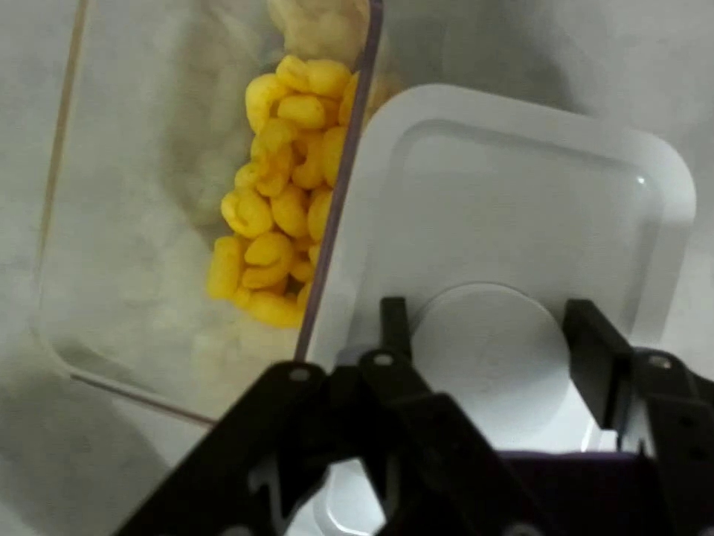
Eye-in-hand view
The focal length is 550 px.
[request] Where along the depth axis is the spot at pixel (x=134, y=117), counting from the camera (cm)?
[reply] 35.8
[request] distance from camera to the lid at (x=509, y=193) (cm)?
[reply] 16.9
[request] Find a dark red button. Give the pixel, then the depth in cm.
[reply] not in view
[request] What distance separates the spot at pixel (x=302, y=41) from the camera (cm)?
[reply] 32.7
